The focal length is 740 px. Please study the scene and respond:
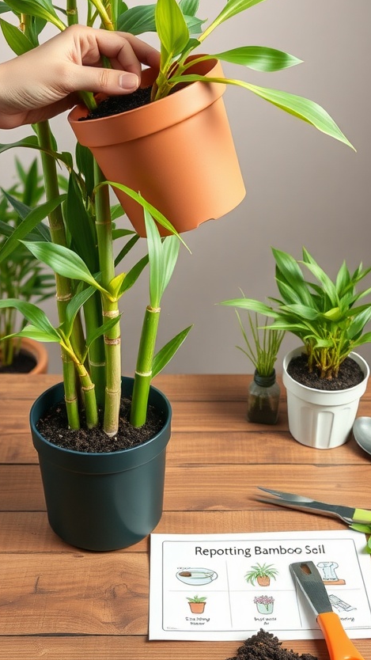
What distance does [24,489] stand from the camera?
111cm

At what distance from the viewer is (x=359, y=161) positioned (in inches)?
75.5

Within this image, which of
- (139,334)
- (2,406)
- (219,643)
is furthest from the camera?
(139,334)

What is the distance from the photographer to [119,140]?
2.45 feet

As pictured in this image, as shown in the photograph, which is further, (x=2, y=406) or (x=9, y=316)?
(x=9, y=316)

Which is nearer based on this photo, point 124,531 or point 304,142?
point 124,531

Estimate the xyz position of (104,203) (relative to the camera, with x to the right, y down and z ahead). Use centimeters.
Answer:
(-10, -15, 88)

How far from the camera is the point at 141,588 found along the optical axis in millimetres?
936

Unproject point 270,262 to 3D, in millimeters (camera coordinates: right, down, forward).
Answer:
(236, -186, 2036)

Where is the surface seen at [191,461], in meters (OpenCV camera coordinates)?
(0.01, 0.21, 1.16)

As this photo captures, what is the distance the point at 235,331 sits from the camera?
213cm

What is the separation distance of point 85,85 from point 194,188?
17 cm

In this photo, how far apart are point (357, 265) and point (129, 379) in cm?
115

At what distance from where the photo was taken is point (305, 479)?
3.68 ft

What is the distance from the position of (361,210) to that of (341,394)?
962 millimetres

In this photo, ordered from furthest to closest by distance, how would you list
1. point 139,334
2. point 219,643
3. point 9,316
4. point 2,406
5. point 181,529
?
point 139,334 > point 9,316 > point 2,406 > point 181,529 > point 219,643

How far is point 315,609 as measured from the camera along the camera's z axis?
0.88 m

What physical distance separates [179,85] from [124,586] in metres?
0.62

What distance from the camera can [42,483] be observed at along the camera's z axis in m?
1.10

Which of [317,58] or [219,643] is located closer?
[219,643]

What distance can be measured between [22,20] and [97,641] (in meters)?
0.75

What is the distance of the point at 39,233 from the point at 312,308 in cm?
45

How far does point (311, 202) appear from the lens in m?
1.97
